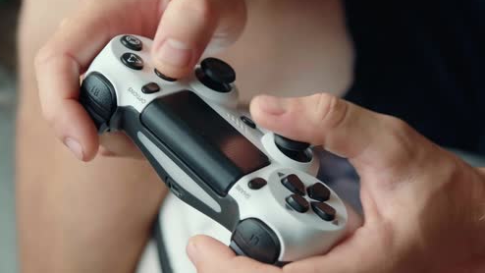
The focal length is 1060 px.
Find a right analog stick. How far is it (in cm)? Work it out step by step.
Position in the image: (216, 75)
Opposite edges: (199, 65), (231, 85)
Apparent span = √((231 − 199)² + (85 − 65)²) = 38 px
Actual span ≈ 1.8 cm
Distance = focal length × actual span / apparent span = 1060 × 1.8 / 38 = 50.2 cm
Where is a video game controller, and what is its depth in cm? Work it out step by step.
Position in the image: (215, 153)
Opposite edges: (97, 57), (331, 245)
Apparent span = √((331 − 97)² + (245 − 57)²) = 300 px
Actual span ≈ 13.2 cm
Distance = focal length × actual span / apparent span = 1060 × 13.2 / 300 = 46.6 cm
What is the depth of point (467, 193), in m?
0.486
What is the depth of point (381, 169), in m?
0.462
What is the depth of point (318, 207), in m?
0.441
